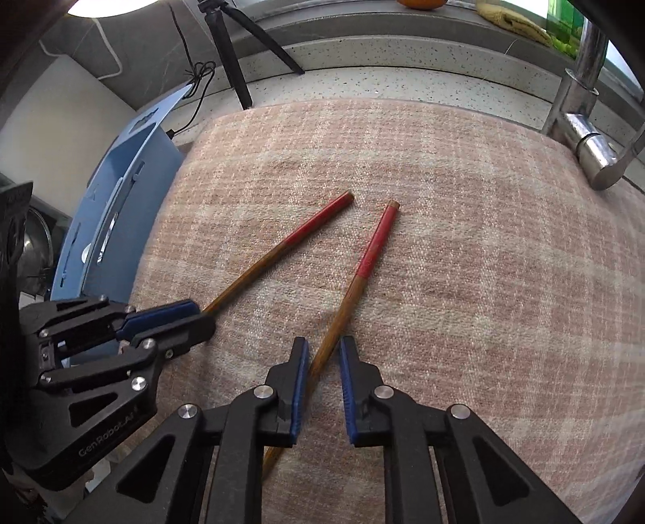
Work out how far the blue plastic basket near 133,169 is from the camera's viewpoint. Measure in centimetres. 16.0 centimetres.
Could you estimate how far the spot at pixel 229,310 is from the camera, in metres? 0.143 metres.
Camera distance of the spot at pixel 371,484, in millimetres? 96 millimetres.
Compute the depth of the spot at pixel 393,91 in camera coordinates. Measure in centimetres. 21.2 centimetres.
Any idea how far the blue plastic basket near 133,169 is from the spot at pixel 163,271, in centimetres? 10.5 centimetres.
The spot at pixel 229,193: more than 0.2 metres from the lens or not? No.
